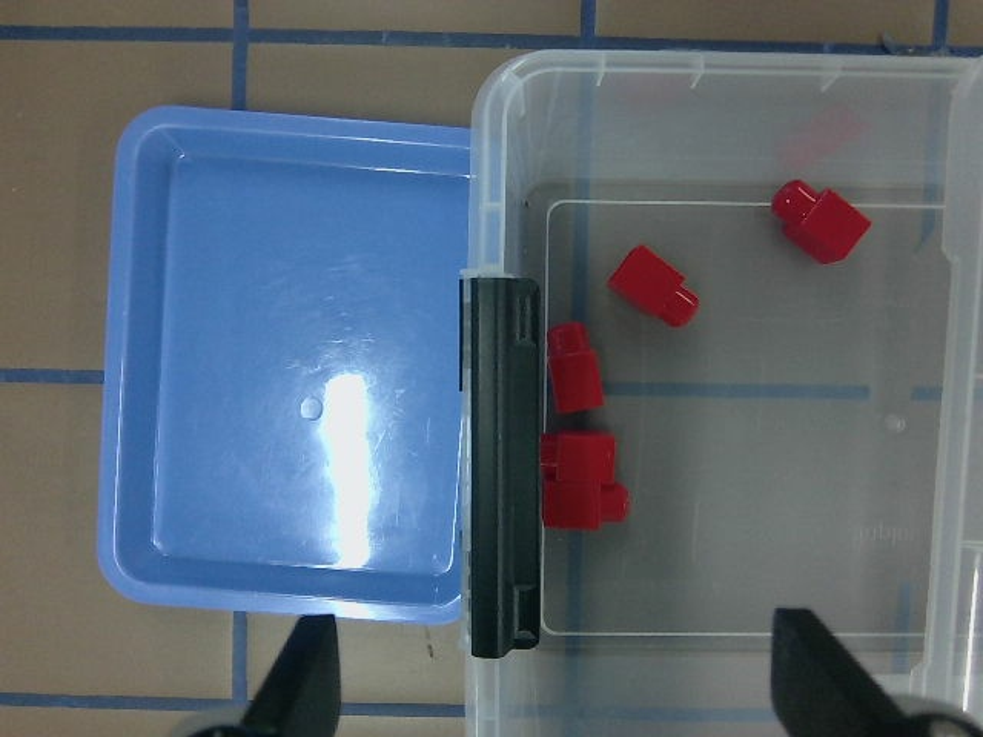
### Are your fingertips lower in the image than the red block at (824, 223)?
Yes.

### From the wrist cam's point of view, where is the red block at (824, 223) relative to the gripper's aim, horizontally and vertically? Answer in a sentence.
The sideways and vertical offset from the gripper's axis to the red block at (824, 223) is 19.9 centimetres to the right and 11.9 centimetres up.

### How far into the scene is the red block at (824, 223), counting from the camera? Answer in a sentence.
In camera coordinates, the red block at (824, 223) has a depth of 46.3 centimetres.

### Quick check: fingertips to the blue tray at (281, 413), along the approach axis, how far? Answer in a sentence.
The approach depth from the fingertips to the blue tray at (281, 413) is about 34.2 centimetres.

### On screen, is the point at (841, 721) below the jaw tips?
Yes.

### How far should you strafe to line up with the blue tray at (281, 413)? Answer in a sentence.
Taken left-right from the claw, the blue tray at (281, 413) is located 16.6 centimetres to the left.

